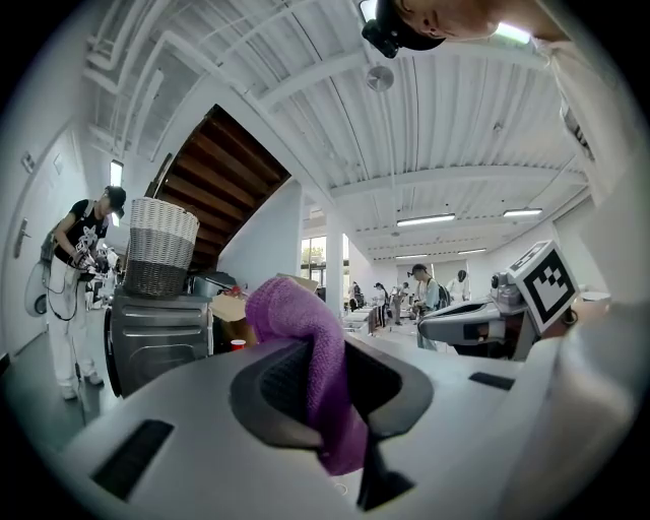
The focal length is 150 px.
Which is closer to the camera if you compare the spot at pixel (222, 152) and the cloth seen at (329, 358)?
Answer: the cloth seen at (329, 358)
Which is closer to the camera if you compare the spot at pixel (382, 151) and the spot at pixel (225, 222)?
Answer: the spot at pixel (382, 151)
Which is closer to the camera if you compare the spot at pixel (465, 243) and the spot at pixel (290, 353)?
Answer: the spot at pixel (290, 353)
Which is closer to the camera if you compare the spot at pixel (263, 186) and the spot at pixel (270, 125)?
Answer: the spot at pixel (270, 125)
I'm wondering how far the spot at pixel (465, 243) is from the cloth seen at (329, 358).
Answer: 5.68 meters
